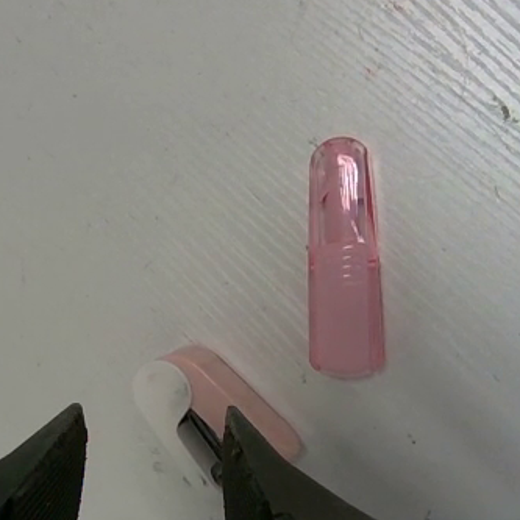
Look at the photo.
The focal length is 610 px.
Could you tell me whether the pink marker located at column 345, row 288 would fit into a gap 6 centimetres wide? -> yes
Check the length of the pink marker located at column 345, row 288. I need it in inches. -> 3.3 inches
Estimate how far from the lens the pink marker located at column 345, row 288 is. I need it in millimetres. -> 218 millimetres
